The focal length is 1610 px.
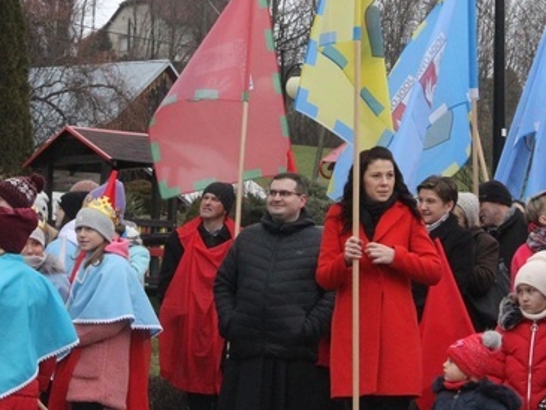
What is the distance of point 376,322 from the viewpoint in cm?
848

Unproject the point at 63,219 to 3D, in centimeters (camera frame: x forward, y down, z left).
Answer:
(1244, 11, 161)

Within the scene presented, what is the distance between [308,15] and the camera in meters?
43.8

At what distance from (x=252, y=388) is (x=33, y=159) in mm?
11713

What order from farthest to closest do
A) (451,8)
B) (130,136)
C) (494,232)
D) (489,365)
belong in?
(130,136) > (451,8) > (494,232) > (489,365)

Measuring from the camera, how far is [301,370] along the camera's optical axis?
997 cm

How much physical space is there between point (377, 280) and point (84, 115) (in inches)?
1474

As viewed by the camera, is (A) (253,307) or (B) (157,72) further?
(B) (157,72)

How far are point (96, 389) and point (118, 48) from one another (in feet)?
177

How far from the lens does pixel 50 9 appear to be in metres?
47.0

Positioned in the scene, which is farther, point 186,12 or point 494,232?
point 186,12

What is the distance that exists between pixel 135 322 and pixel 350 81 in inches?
74.7

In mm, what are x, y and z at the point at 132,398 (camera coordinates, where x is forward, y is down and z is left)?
(9395, 1128, 819)

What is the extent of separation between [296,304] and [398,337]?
5.10 ft

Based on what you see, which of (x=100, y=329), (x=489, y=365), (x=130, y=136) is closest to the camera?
(x=489, y=365)

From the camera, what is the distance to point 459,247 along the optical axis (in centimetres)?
1028

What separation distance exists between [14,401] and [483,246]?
3746mm

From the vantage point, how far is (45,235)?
9.92 metres

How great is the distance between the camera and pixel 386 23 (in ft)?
153

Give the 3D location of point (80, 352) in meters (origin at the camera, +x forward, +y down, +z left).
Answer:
(8.98, 0.82, 1.07)

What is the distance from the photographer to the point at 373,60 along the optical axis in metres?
9.30

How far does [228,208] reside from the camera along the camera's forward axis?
11.2m

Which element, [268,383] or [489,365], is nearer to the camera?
[489,365]
